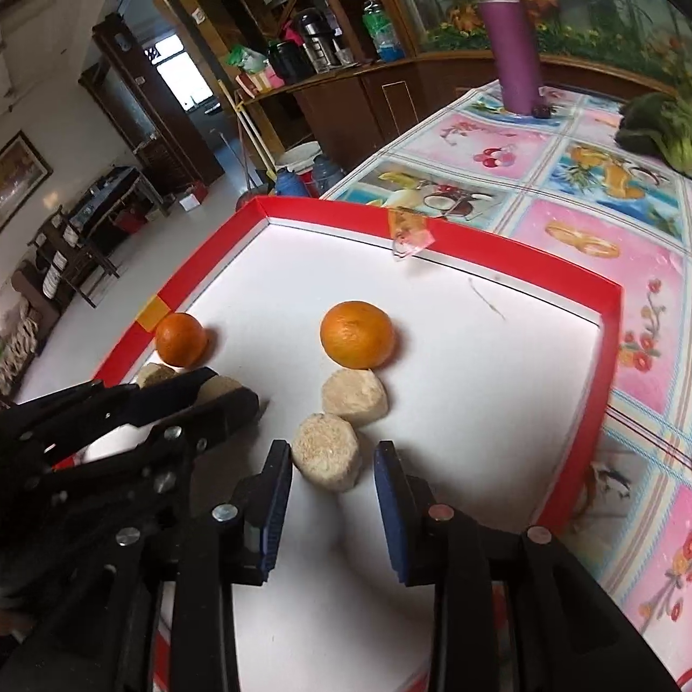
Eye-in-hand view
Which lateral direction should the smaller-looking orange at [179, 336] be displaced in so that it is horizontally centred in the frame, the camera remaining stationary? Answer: right
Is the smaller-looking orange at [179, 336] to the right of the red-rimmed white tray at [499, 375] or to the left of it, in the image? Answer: left
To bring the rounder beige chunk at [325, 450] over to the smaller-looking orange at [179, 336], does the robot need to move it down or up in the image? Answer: up
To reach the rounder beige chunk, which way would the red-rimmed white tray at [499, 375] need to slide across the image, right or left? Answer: left
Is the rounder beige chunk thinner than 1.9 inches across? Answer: yep
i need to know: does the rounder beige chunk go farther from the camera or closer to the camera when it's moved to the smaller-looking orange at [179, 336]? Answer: farther
